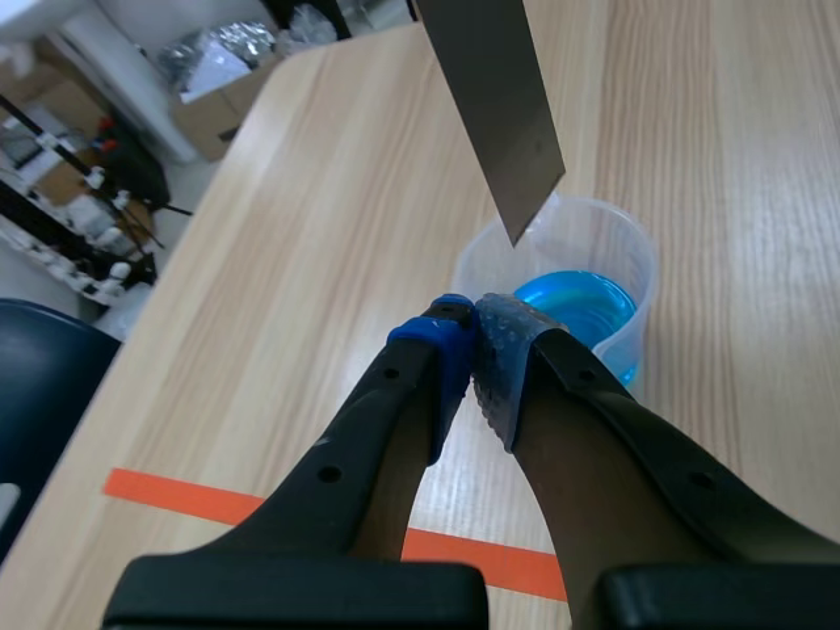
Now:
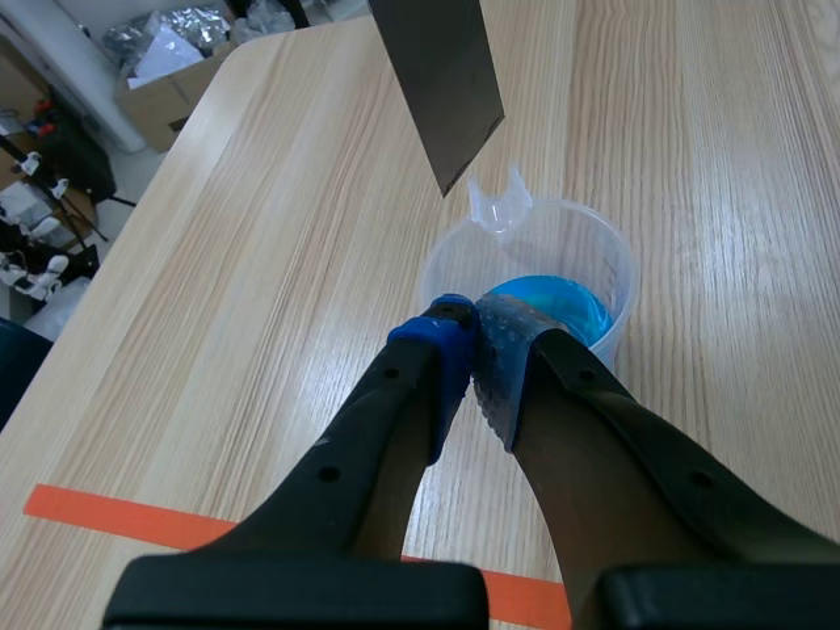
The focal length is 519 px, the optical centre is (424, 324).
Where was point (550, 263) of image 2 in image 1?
[581, 259]
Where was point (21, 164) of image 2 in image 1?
[86, 178]
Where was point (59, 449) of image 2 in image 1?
[131, 437]
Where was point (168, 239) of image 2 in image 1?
[223, 245]
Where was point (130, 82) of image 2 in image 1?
[183, 96]
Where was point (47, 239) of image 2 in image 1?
[110, 248]
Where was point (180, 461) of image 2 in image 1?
[238, 448]
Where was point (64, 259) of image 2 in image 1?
[126, 266]
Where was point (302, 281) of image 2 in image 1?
[346, 281]
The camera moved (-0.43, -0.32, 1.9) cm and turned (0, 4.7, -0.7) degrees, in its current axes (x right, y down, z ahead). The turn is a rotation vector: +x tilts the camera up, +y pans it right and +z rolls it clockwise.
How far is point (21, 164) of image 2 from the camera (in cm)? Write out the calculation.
Match in image 1: (86, 178)
Lens distortion: small
Corrected for the turn = (86, 178) rotated by (0, -4.7, 0.7) degrees = (24, 165)
Disparity in x = 24 - 21 = 3 px, too small to triangulate
Depth by eye ≈ 136.6 cm
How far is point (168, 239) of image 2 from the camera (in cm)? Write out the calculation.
Match in image 1: (223, 245)
Lens distortion: small
Corrected for the turn = (223, 245) rotated by (0, -4.7, 0.7) degrees = (173, 239)
Disparity in x = 173 - 168 = 5 px, too small to triangulate
Depth by eye ≈ 45.2 cm
